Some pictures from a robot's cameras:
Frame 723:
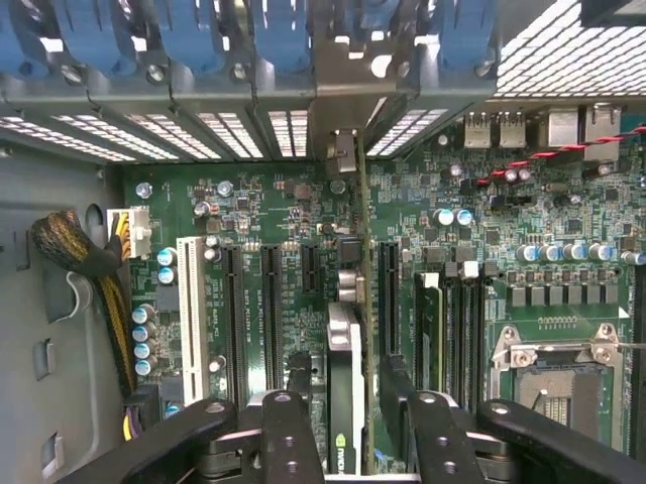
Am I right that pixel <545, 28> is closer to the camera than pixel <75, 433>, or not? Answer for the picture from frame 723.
Yes.
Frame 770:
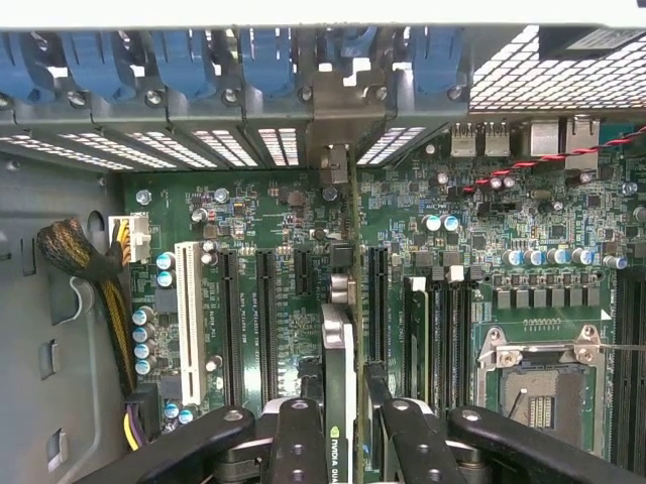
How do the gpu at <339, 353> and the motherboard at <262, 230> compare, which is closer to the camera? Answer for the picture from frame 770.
gpu
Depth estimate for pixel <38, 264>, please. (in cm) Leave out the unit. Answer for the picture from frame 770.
15.4
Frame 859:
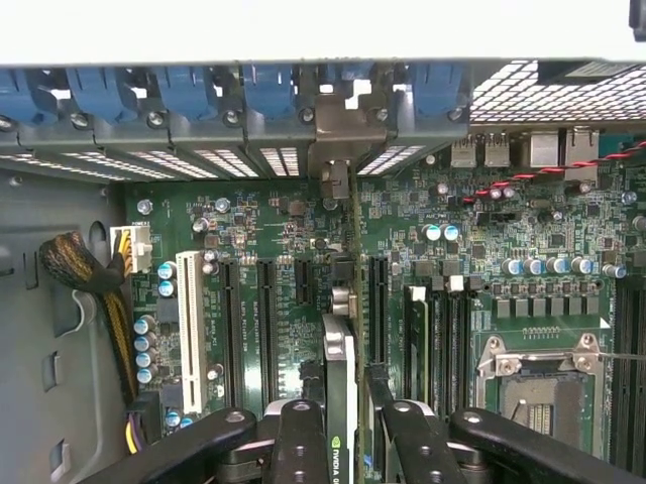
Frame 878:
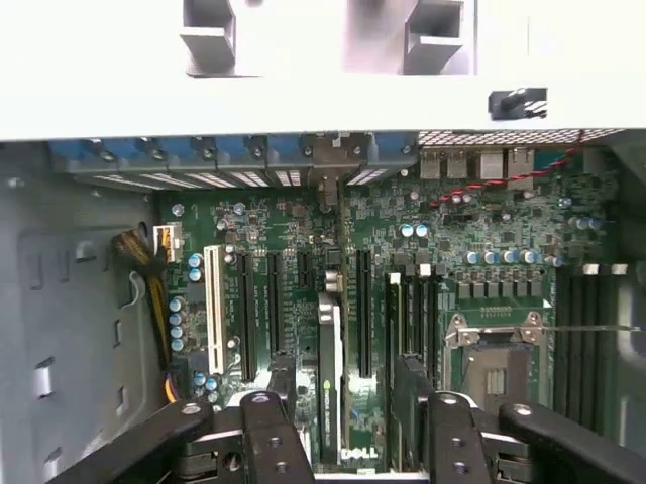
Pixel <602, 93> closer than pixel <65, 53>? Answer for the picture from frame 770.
No.
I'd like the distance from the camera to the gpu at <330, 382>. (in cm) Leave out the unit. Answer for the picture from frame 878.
21.0
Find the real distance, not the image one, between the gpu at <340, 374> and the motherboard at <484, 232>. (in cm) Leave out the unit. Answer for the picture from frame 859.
12.8
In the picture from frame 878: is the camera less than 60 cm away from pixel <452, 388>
Yes.
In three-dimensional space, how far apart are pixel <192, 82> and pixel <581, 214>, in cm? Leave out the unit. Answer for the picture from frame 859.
22.3
